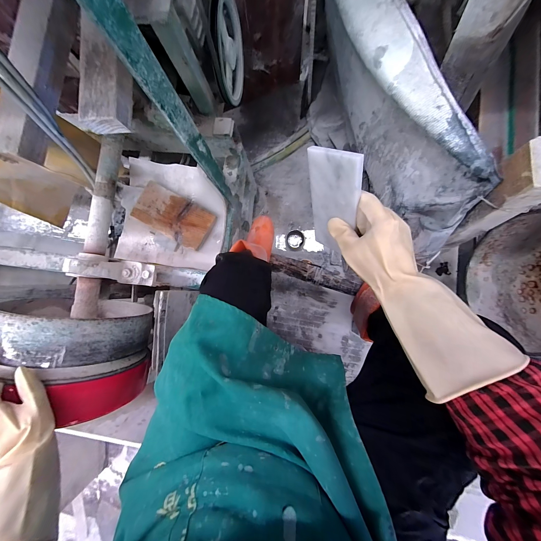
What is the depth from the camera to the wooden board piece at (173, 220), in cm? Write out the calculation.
Edge pixels: (139, 196), (208, 236)
True size parallel to the image plane ≈ 24.1 cm
Apparent size = √((208 − 139)² + (236 − 196)²) = 80 px
Focal length ≈ 230 px
Distance from the camera = focal length × true size / apparent size = 230 × 24.1 / 80 = 69.3 cm
